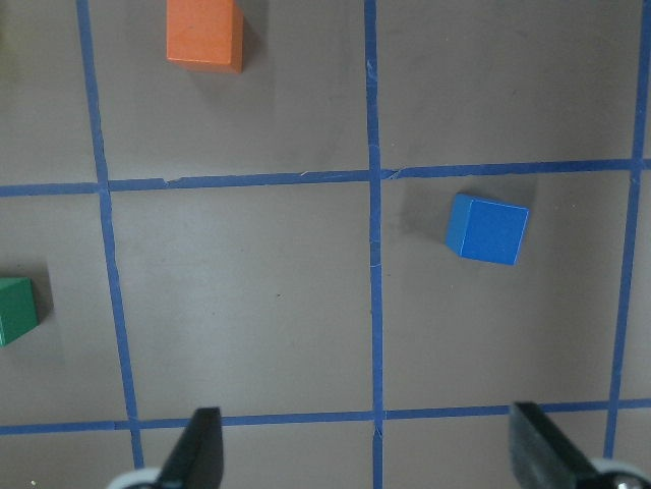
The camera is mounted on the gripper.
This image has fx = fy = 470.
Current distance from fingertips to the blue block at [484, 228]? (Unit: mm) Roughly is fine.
263
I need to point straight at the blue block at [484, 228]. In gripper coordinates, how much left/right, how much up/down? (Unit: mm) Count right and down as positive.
(116, -50)
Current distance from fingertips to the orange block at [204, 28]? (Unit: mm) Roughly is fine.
314
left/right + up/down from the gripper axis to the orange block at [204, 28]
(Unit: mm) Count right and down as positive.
(-106, -203)
